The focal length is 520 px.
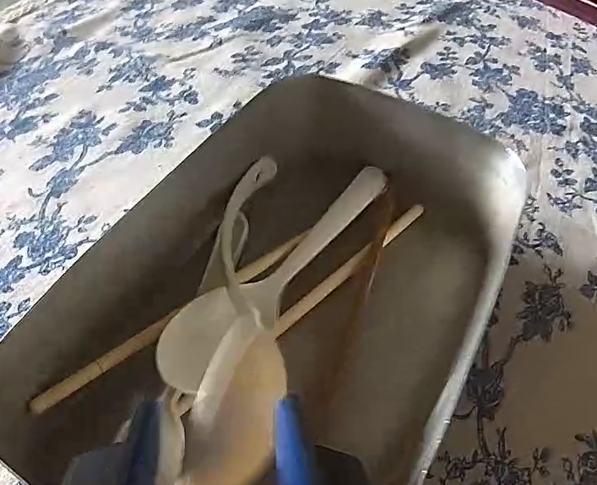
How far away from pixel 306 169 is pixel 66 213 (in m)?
0.125

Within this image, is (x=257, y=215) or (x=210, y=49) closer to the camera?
(x=257, y=215)

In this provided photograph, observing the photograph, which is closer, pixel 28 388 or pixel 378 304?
pixel 28 388

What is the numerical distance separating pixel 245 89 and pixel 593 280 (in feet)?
0.777

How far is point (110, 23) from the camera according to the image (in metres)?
0.404

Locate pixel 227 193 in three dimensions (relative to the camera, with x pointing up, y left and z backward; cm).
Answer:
(2.2, 3.1, -22.9)

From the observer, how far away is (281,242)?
0.774 ft

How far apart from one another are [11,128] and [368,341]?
0.843 ft

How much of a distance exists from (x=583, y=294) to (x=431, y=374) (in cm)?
10.2

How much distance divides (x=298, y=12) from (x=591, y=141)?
0.261 meters

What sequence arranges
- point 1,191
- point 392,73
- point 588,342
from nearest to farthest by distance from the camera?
point 588,342 < point 1,191 < point 392,73

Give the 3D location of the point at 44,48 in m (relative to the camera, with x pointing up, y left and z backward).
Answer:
(0.165, 0.202, -0.371)

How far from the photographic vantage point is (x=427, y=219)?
0.827 feet

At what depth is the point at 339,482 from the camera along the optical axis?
88 mm

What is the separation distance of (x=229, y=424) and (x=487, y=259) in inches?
5.81

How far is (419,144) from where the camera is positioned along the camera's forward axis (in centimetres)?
23.6

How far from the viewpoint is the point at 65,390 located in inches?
6.21

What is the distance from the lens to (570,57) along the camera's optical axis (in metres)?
0.423

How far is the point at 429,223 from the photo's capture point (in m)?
0.251

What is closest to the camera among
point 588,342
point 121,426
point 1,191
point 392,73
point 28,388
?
point 28,388

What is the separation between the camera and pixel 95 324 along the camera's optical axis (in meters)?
0.171

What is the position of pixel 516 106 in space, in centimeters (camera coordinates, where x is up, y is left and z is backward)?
(9.9, -16.0, -34.6)

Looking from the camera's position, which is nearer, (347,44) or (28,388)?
(28,388)
